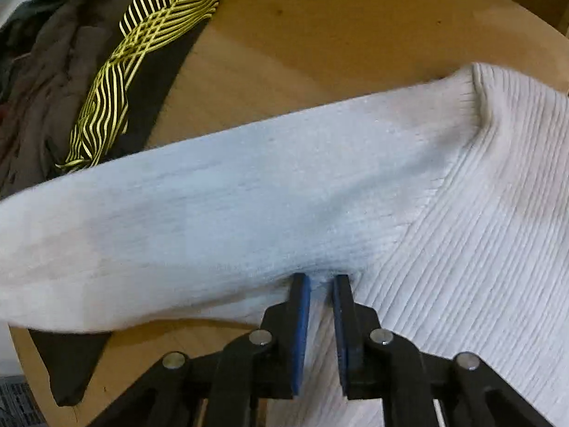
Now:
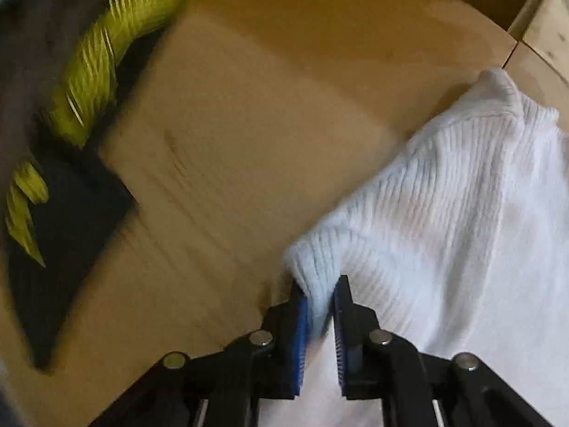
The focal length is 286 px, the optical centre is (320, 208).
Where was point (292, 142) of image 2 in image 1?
hidden
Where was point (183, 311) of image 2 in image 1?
hidden
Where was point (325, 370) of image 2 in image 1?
hidden
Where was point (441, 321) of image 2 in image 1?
hidden
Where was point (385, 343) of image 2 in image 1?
on the gripper
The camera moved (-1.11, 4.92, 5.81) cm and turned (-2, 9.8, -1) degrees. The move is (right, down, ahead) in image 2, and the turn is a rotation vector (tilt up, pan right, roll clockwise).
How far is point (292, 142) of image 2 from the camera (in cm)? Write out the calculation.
Same point in image 1: hidden, so can't triangulate
Depth by eye ≈ 15.4 cm
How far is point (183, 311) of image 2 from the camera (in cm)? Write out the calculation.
Same point in image 1: hidden, so can't triangulate
Depth by eye ≈ 13.7 cm
